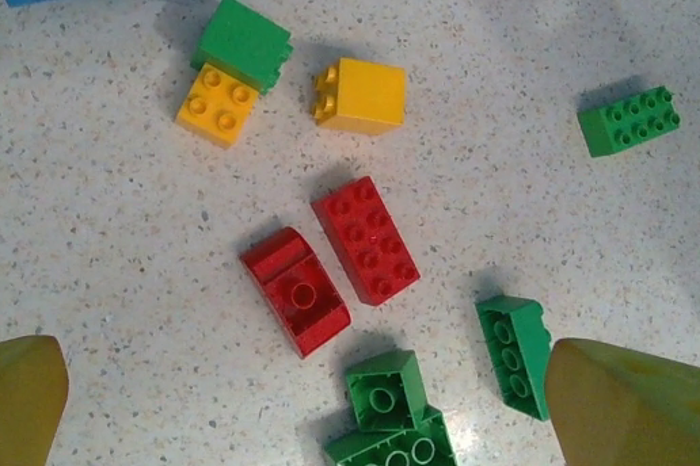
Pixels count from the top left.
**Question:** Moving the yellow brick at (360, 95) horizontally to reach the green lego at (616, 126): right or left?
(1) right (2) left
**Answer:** 1

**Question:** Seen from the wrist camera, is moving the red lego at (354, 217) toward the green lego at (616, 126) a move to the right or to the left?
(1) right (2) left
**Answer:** 1

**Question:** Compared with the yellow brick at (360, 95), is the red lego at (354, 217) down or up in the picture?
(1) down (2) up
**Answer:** 1

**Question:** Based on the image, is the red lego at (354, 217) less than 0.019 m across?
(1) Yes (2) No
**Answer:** 2

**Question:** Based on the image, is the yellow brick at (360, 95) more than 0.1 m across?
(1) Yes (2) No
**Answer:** 2

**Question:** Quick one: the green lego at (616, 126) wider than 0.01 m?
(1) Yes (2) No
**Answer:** 1

